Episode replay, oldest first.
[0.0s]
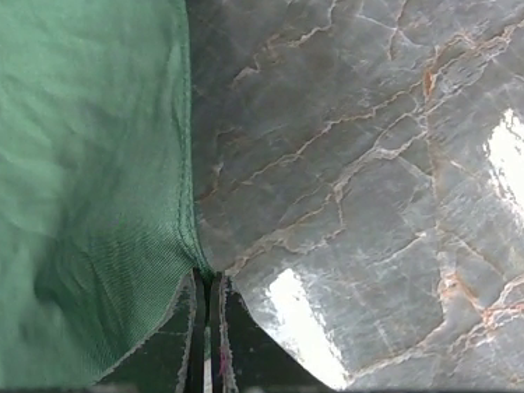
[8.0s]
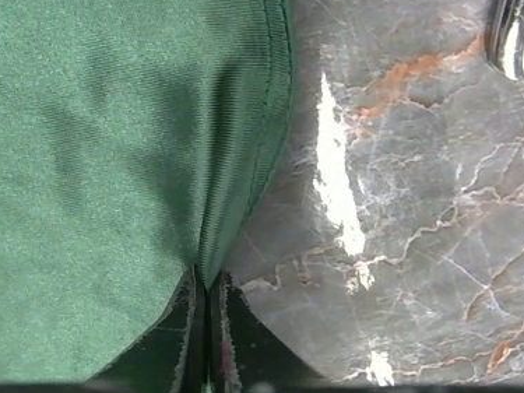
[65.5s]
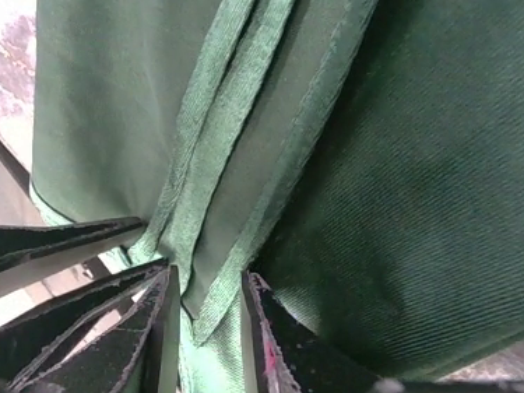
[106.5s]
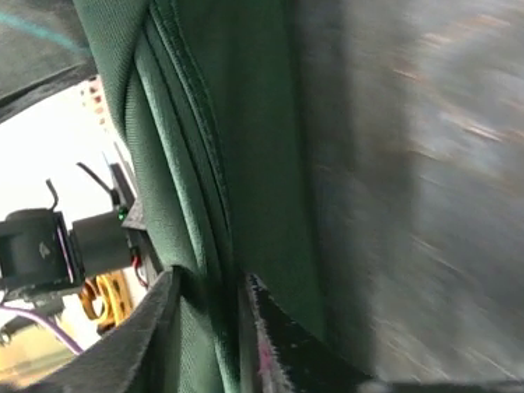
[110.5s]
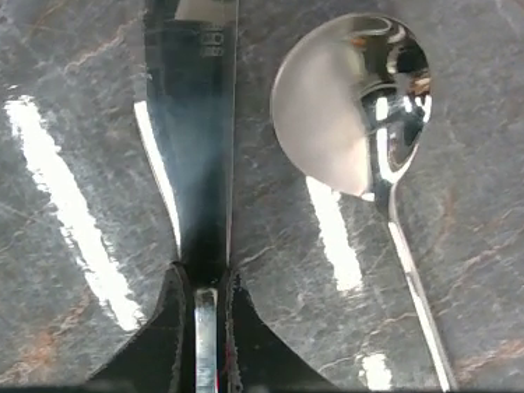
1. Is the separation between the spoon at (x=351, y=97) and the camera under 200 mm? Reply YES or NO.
YES
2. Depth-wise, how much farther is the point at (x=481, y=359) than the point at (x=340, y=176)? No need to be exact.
38 mm
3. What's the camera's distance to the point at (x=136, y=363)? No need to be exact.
84 mm
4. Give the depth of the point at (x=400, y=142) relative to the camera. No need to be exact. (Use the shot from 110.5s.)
127 mm
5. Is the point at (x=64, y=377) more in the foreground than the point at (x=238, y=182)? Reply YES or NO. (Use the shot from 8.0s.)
NO
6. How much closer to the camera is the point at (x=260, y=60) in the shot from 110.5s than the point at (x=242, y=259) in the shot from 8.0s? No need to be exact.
22 mm
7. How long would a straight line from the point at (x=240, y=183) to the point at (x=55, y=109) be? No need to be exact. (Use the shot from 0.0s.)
89 mm
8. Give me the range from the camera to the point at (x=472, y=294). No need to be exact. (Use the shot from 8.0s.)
155 mm
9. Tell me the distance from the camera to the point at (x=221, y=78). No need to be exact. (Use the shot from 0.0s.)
241 mm
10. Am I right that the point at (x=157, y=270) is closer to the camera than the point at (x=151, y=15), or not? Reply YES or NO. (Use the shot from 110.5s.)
NO
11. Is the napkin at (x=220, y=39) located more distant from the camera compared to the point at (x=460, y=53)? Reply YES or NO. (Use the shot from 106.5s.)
YES
